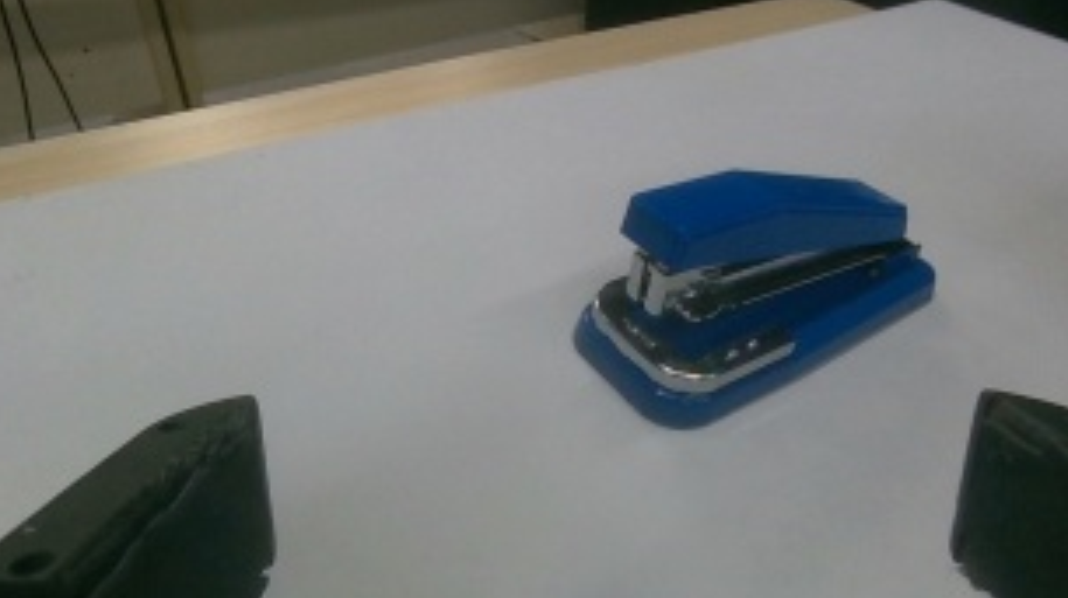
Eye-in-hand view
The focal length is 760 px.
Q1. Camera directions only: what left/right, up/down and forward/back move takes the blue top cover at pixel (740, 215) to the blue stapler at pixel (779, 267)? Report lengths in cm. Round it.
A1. Right: 2 centimeters, down: 1 centimeter, forward: 3 centimeters

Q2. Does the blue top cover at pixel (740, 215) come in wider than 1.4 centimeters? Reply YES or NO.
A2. YES

